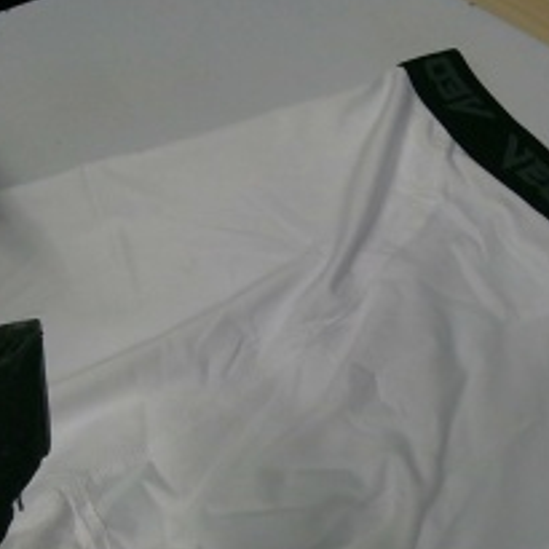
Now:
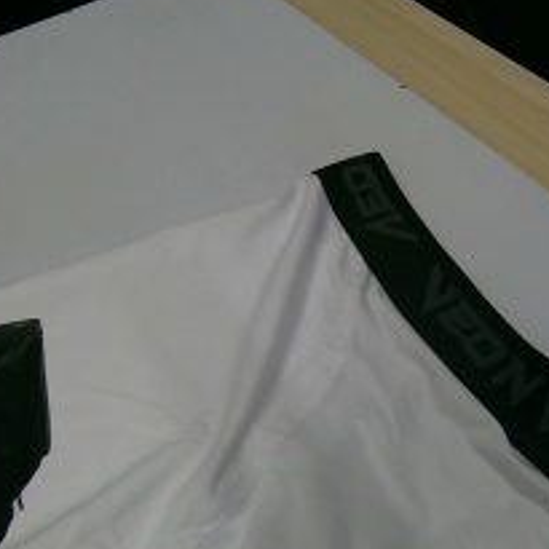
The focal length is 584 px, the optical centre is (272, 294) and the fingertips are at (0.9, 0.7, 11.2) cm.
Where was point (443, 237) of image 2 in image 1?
[516, 113]
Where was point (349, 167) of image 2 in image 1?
[430, 61]
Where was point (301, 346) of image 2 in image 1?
[397, 194]
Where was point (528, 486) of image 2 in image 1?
out of view
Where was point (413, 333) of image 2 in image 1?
[497, 182]
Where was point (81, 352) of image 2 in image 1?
[205, 201]
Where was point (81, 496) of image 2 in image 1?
[220, 299]
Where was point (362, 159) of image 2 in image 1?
[442, 54]
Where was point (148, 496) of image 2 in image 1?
[276, 299]
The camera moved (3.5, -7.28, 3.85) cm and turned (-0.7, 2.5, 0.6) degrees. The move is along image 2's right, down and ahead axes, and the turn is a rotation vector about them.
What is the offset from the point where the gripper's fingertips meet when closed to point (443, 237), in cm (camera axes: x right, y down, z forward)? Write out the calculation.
In image 1: (516, 113)
Lens distortion: small
Corrected for the turn = (516, 113) rotated by (0.7, -2.5, -0.6) degrees = (486, 106)
Shift in y = 106 - 237 = -131 px
Pixels from centre = 106 - 294 = -188 px
Depth = (focal length * move down - pixels from centre * move ahead) / shift = (584 * (-7.28) - (-188) * 3.85) / (-131) = (-4251.52 - (-723.8)) / (-131) = -3527.72 / (-131) = 26.9 cm
Right of the camera = (x - centre x) * depth / focal length = (443 - 272) * 26.9 / 584 = 7.9 cm
Down from the camera = (y - centre y) * depth / focal length = (237 - 294) * 26.9 / 584 = -2.6 cm
Offset = (right, down, depth) - fingertips = (7.9, -2.6, 26.9) - (0.9, 0.7, 11.2) = (7.0, -3.3, 15.7) cm
Between the fingers? no
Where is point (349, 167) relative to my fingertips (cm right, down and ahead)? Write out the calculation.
In image 1: (430, 61)
Lens distortion: small
Corrected for the turn = (430, 61) rotated by (0.7, -2.5, -0.6) degrees = (401, 54)
Shift in y = 54 - 167 = -113 px
Pixels from centre = 54 - 294 = -240 px
Depth = (focal length * move down - pixels from centre * move ahead) / shift = (584 * (-7.28) - (-240) * 3.85) / (-113) = (-4251.52 - (-924)) / (-113) = -3327.52 / (-113) = 29.4 cm
Right of the camera = (x - centre x) * depth / focal length = (349 - 272) * 29.4 / 584 = 3.9 cm
Down from the camera = (y - centre y) * depth / focal length = (167 - 294) * 29.4 / 584 = -6.4 cm
Offset = (right, down, depth) - fingertips = (3.9, -6.4, 29.4) - (0.9, 0.7, 11.2) = (3.0, -7.1, 18.2) cm
Between the fingers? no
